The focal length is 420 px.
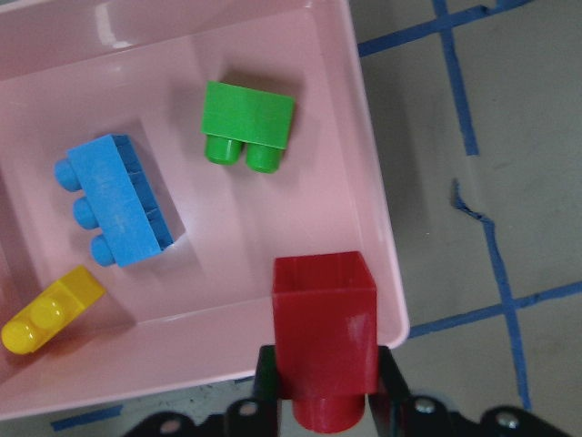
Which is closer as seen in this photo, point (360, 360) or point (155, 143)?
point (360, 360)

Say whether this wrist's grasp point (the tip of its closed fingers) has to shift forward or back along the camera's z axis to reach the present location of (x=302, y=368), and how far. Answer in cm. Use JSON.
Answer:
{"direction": "back", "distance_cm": 3.1}

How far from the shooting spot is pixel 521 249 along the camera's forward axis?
0.355 m

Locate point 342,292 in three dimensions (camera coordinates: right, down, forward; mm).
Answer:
(15, 22, 124)

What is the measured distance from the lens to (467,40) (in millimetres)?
325

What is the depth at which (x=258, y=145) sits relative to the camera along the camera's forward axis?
310 mm

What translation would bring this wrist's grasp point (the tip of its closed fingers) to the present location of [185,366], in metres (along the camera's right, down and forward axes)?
(-0.085, 0.043, 0.127)

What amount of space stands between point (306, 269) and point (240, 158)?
213 millimetres

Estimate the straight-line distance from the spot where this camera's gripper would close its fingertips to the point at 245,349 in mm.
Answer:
143

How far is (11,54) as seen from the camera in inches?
11.49

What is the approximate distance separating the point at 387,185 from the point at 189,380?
0.684 ft

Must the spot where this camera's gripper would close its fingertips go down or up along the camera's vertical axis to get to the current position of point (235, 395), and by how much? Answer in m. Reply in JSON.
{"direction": "down", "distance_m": 0.104}

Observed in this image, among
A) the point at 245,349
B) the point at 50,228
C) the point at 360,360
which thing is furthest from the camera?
the point at 50,228

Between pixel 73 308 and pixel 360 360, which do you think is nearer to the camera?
pixel 360 360

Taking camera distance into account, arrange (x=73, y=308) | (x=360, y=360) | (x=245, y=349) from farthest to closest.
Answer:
1. (x=73, y=308)
2. (x=245, y=349)
3. (x=360, y=360)

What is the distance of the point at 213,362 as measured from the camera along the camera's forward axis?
0.931ft

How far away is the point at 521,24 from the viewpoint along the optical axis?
12.68 inches

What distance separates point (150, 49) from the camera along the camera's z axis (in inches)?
12.91

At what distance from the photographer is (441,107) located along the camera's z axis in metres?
0.334

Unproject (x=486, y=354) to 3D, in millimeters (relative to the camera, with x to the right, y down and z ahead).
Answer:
(171, 120, 373)

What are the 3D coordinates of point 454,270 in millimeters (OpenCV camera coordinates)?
(137, 44, 359)

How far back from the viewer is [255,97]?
301mm

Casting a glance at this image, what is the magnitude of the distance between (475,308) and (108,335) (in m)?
0.315

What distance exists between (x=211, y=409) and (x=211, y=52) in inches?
12.20

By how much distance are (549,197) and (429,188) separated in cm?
9.9

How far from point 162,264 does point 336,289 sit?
0.870 feet
